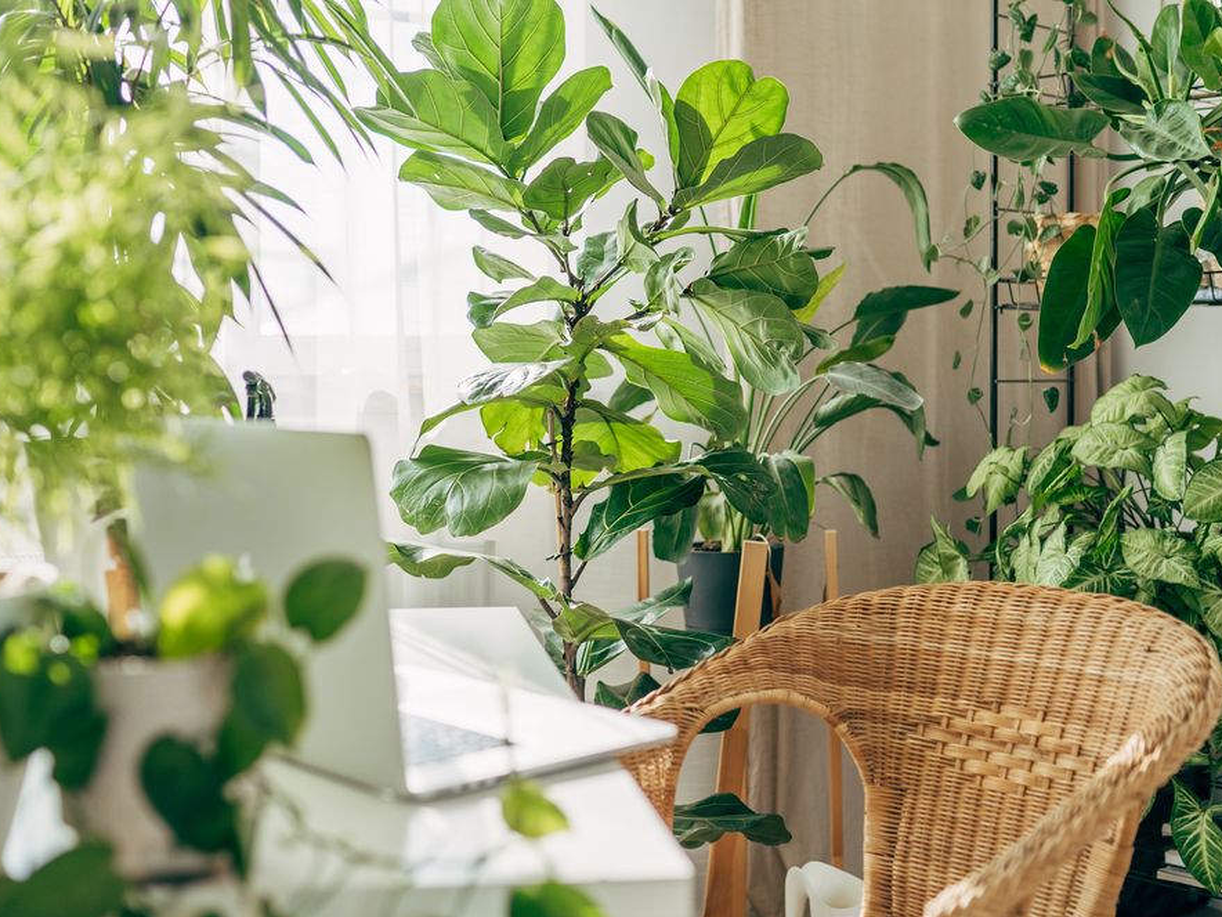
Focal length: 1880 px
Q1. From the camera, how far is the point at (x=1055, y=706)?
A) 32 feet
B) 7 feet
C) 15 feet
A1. B)

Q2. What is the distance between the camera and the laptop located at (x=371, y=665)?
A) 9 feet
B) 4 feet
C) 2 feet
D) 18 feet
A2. B)

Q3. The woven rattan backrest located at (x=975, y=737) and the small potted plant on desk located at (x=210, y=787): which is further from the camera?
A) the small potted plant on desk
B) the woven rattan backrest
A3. B)

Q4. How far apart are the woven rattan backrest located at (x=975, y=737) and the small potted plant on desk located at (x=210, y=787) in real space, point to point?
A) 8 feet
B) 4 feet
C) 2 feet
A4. B)

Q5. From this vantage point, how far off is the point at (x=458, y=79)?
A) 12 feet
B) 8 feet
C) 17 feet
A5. B)

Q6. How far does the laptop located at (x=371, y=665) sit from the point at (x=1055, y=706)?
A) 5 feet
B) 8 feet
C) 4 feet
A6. C)

